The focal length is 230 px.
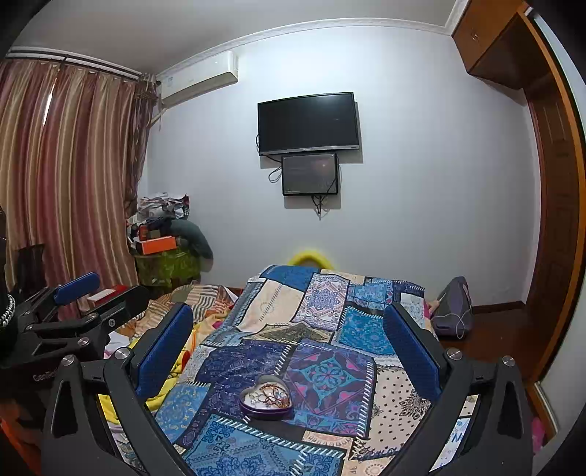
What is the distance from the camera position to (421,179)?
1.351m

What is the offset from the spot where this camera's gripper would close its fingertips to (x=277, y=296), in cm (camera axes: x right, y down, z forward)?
(-3.6, 17.7, 74.8)

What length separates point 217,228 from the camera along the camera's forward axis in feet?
6.221

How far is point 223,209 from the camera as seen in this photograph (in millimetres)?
1846

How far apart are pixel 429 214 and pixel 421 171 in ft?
1.024

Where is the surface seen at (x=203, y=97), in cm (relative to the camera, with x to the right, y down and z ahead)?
(-77.4, -135.8, 170.5)

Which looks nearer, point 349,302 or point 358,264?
point 349,302

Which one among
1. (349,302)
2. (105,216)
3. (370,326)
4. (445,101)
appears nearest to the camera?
(370,326)

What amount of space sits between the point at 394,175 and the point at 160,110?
2.377 metres

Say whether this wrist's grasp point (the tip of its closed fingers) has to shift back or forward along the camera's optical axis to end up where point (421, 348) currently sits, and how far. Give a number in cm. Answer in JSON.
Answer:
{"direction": "back", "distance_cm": 5.2}

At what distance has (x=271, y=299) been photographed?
0.861 metres

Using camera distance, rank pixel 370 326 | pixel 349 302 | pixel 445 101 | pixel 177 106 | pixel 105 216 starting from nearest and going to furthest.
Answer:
1. pixel 370 326
2. pixel 349 302
3. pixel 445 101
4. pixel 105 216
5. pixel 177 106

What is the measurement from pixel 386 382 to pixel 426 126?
5.383ft

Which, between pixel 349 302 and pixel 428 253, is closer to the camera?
pixel 349 302

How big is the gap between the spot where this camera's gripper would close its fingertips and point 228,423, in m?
0.344

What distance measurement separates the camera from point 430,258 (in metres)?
1.437

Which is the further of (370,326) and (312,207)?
(312,207)

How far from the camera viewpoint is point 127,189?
1784mm

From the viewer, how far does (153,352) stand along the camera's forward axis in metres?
0.076

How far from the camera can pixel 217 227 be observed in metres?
1.895

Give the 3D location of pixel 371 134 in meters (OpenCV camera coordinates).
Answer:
(0.608, -0.767, 1.393)

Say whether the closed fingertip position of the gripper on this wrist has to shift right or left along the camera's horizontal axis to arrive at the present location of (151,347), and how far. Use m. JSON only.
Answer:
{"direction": "left", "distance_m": 0.060}

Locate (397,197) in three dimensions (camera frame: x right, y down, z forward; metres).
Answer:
(0.782, -0.312, 1.434)

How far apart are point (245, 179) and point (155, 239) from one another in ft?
2.809

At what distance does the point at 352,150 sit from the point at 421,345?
1.600 meters

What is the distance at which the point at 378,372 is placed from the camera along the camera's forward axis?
1.328 feet

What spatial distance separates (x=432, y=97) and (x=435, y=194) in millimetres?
770
